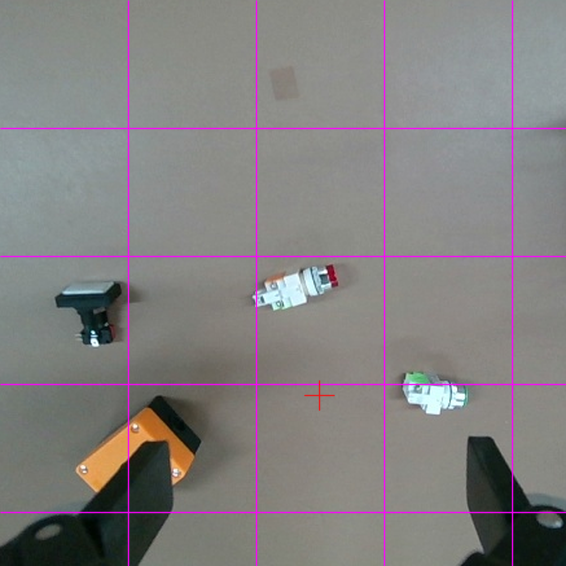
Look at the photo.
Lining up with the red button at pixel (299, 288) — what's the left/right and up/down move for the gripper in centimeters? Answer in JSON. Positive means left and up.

{"left_cm": 4.2, "up_cm": 0.8}

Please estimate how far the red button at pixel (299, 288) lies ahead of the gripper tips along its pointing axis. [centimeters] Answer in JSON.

{"result_cm": 31.9}

